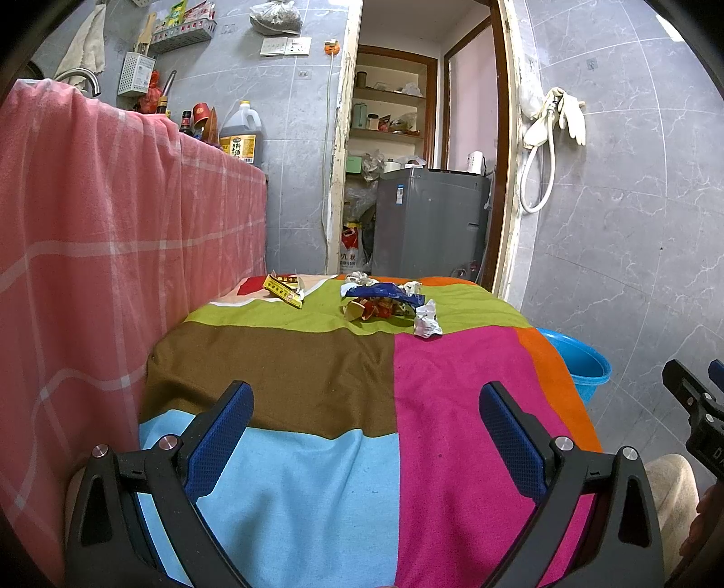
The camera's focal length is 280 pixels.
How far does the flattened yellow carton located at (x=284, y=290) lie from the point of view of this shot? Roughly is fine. 397 millimeters
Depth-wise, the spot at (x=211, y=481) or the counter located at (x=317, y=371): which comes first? the spot at (x=211, y=481)
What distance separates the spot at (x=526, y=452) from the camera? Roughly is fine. 66 millimeters
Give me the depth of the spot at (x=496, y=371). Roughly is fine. 262 millimeters
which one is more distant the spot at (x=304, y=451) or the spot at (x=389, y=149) the spot at (x=389, y=149)
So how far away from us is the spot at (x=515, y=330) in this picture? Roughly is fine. 331 millimeters
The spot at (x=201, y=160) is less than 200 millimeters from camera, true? no
